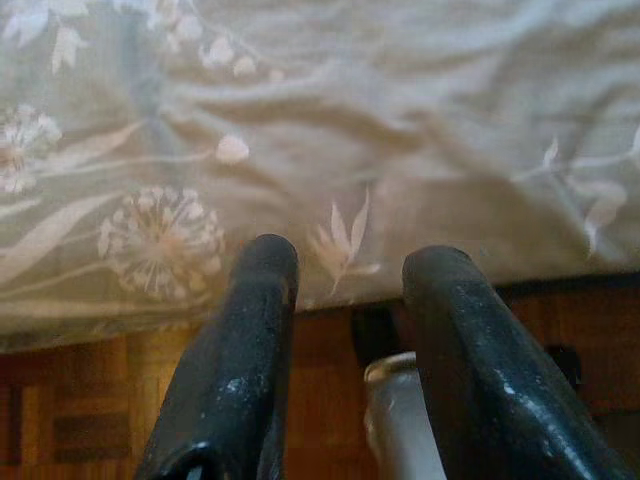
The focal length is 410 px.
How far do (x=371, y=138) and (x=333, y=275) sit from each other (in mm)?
97

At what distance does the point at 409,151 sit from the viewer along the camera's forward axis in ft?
0.865

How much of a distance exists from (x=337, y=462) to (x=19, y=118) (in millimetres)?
644

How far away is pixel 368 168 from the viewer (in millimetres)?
265

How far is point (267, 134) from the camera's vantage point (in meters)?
0.266

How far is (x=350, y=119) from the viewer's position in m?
0.265

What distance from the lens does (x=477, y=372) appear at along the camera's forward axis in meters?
0.060

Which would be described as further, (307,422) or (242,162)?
(307,422)

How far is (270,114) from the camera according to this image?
0.874ft

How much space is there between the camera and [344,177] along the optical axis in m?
0.266

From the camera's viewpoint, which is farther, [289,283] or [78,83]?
[78,83]

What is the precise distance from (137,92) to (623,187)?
0.337m

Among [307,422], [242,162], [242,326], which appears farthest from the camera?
[307,422]

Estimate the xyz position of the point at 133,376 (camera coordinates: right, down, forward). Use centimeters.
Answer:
(-31.7, 23.4, 68.3)

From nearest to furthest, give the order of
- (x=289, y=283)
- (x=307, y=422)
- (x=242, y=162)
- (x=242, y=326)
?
(x=242, y=326)
(x=289, y=283)
(x=242, y=162)
(x=307, y=422)

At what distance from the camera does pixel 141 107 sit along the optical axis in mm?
270

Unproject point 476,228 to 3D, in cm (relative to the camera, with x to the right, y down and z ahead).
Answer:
(10.7, -0.8, 27.1)

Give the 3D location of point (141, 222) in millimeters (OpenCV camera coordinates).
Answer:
(-118, -12, 266)

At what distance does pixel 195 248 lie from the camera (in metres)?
0.269

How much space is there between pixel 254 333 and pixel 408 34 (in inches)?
10.59

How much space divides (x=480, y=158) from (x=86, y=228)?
265 millimetres

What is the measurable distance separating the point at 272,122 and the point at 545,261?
21.5 cm

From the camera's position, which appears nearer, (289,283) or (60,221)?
(289,283)
